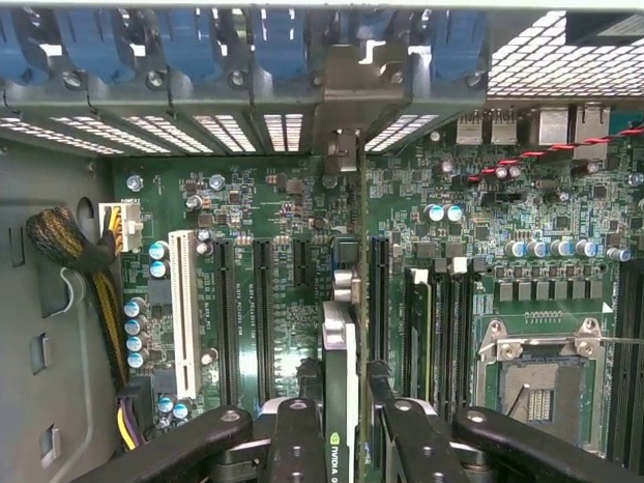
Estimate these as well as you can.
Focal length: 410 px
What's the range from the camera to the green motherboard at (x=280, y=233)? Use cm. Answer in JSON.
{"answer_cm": 21.6}
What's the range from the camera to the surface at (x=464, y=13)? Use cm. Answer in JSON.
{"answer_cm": 8.8}
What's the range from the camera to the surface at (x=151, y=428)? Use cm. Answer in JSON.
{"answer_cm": 21.1}
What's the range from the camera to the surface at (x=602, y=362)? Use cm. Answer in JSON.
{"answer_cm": 23.4}
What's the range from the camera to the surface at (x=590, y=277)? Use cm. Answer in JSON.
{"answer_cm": 23.0}
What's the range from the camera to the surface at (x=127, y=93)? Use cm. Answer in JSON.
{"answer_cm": 10.2}
